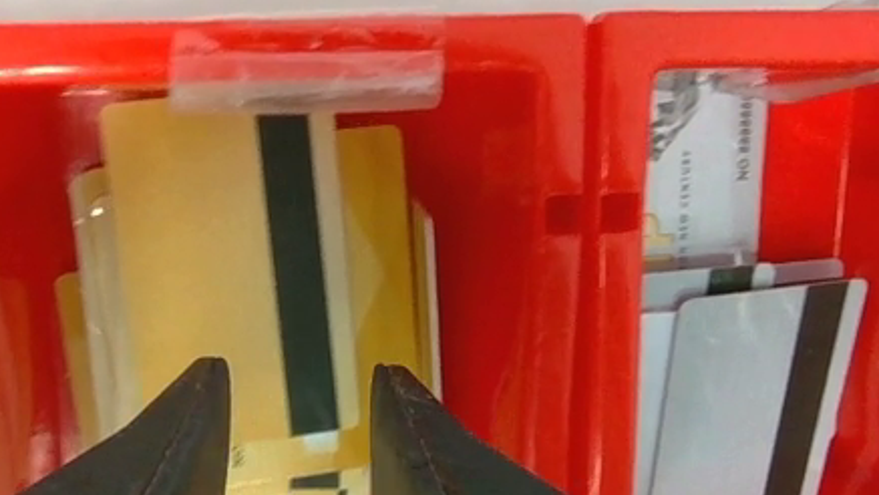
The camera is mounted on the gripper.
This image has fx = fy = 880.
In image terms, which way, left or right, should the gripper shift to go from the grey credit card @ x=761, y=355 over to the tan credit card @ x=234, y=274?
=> Left.
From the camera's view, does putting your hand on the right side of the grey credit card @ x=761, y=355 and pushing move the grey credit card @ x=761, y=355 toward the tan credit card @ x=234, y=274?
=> Yes.
